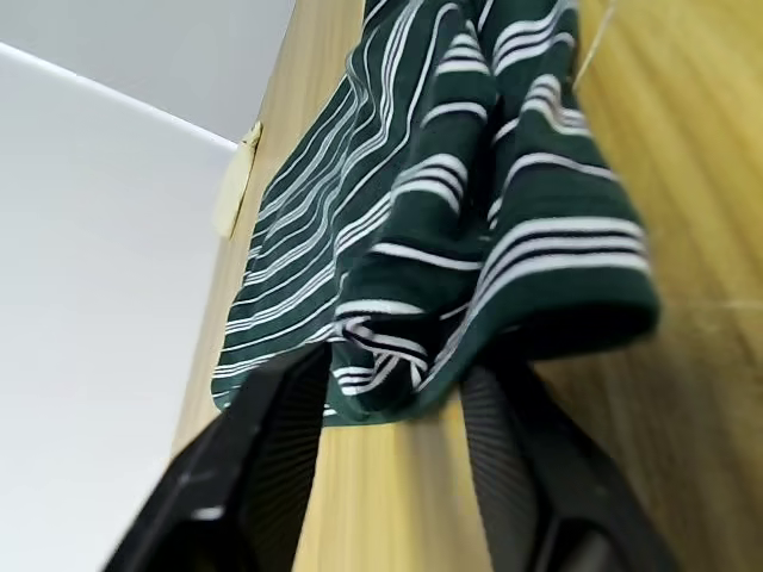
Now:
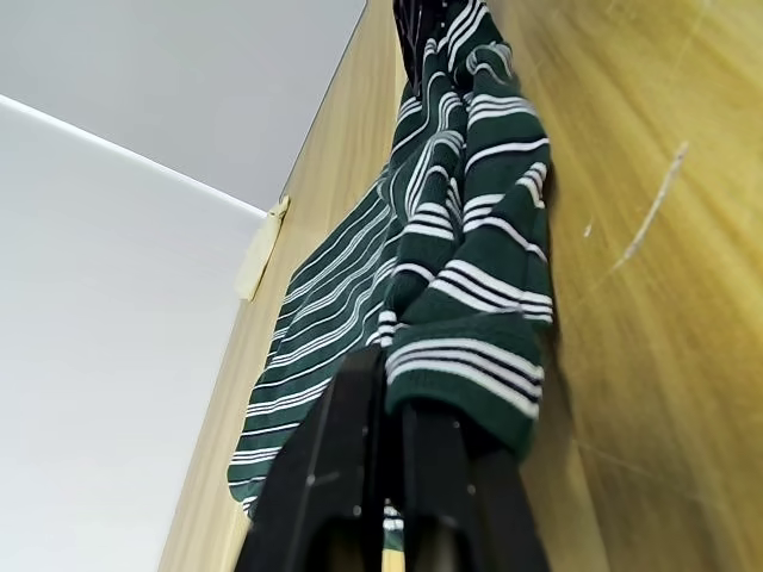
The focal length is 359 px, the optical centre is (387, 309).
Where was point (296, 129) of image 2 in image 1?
[266, 48]
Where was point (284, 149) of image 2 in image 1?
[254, 73]
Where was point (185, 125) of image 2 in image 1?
[144, 48]
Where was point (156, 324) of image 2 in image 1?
[137, 266]
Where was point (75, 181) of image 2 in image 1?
[34, 116]
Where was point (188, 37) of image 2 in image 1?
out of view
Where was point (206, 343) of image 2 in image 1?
[190, 284]
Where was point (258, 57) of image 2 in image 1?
out of view
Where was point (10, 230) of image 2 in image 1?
out of view
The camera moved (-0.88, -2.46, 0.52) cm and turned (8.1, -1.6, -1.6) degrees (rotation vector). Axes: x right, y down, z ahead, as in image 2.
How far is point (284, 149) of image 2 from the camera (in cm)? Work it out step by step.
In image 1: (254, 73)
Lens distortion: small
Corrected for the turn = (254, 73) rotated by (-8.1, 1.6, 1.6) degrees = (280, 139)
Shift in y = 139 - 149 = -10 px
Pixels from centre = 139 - 309 = -170 px
Depth = (focal length · move down - pixels from centre · move ahead) / shift = (359 · (-2.46) - (-170) · 0.52) / (-10) = (-883.14 - (-88.4)) / (-10) = -794.74 / (-10) = 79.5 cm
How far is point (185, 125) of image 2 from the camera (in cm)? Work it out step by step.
In image 1: (144, 48)
Lens distortion: small
Corrected for the turn = (144, 48) rotated by (-8.1, 1.6, 1.6) degrees = (184, 117)
Shift in y = 117 - 125 = -8 px, too small to triangulate
Estimated depth ≈ 75.4 cm
